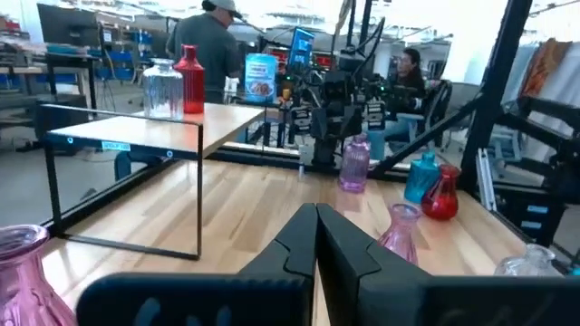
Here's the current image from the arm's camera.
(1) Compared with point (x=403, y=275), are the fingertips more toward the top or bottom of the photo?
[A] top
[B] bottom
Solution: A
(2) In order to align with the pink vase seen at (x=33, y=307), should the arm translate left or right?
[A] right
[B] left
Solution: B
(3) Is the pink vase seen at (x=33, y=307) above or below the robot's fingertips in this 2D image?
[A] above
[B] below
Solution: B
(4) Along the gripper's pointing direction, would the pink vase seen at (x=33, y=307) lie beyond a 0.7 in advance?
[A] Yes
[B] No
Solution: A
